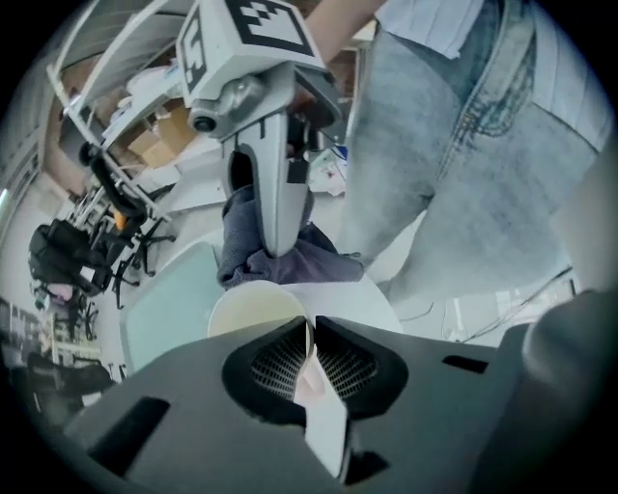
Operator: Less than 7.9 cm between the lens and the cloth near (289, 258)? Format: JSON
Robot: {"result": false}
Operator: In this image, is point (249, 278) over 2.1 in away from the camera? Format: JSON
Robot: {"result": true}
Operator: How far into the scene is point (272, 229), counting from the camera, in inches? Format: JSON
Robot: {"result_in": 3.9}
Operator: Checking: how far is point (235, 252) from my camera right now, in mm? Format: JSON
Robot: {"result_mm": 103}
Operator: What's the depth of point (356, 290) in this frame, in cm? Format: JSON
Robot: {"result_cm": 17.7}
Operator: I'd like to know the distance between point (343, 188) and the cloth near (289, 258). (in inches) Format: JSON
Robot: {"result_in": 37.1}
